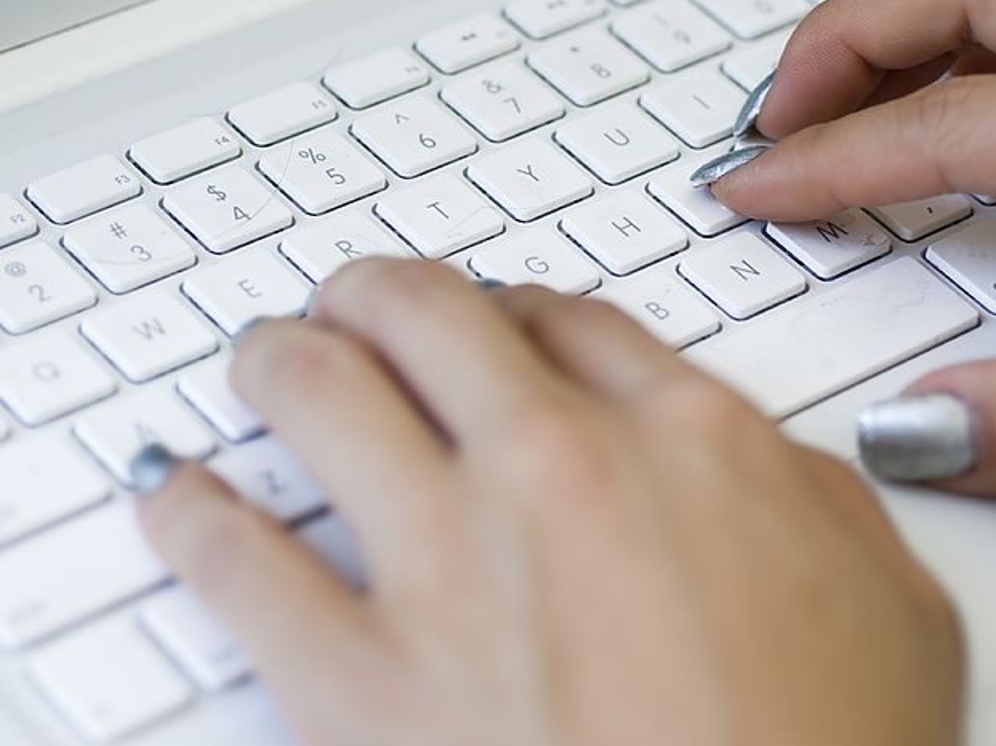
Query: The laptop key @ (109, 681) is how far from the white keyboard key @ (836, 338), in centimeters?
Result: 12.1 centimeters.
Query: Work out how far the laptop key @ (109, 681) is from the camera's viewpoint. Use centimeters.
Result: 34.9 centimeters.
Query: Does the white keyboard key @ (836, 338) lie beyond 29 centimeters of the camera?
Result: Yes.
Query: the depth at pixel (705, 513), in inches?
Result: 13.4 inches.
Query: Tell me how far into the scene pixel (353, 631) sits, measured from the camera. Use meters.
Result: 0.339 meters.
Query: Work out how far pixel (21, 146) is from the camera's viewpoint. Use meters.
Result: 0.423 meters.
